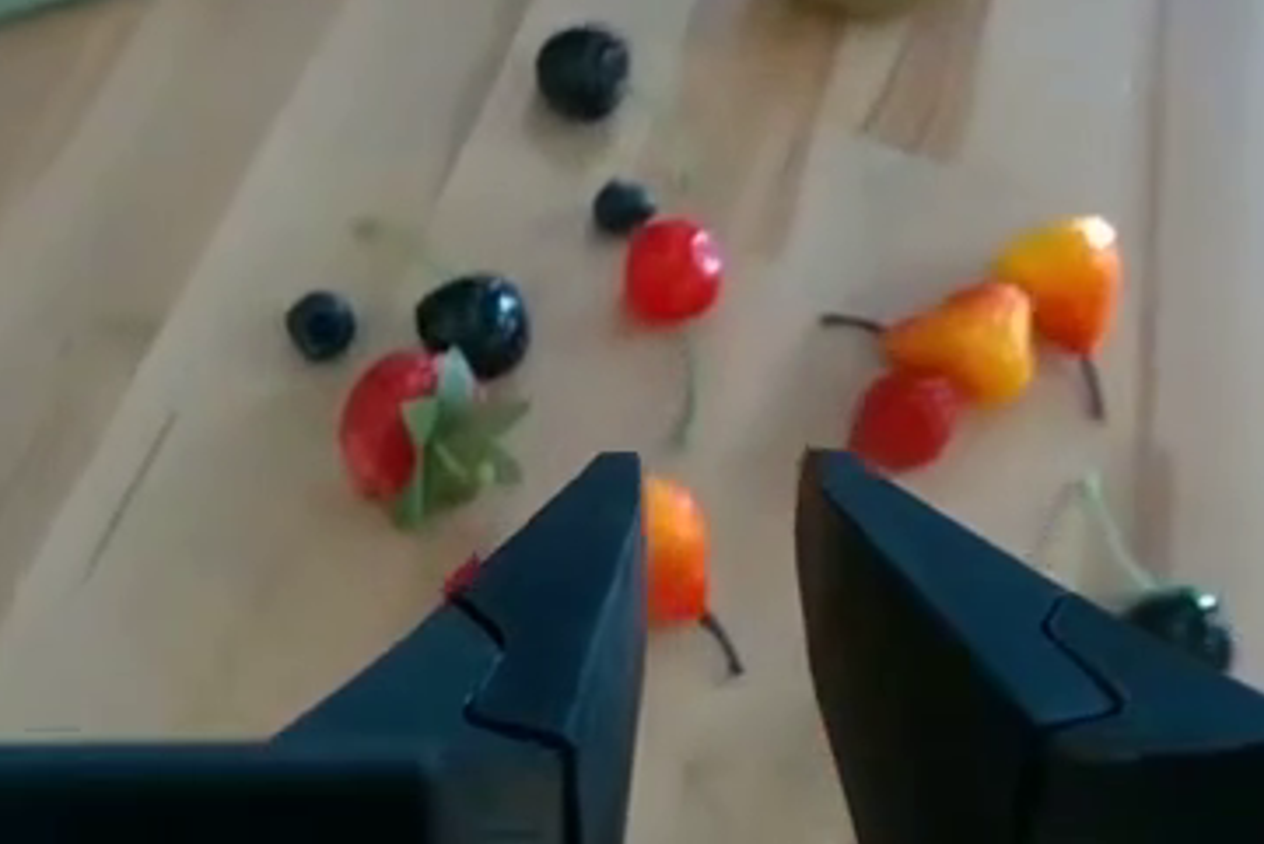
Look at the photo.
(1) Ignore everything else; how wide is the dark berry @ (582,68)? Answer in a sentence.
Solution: The span of the dark berry @ (582,68) from edge to edge is 0.023 m.
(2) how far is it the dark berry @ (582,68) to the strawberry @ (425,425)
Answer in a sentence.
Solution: distance from the dark berry @ (582,68) to the strawberry @ (425,425) is roughly 0.110 m
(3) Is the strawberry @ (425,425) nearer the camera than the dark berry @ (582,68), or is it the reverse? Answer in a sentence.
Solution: For the strawberry @ (425,425) versus the dark berry @ (582,68), closer to the camera is the strawberry.
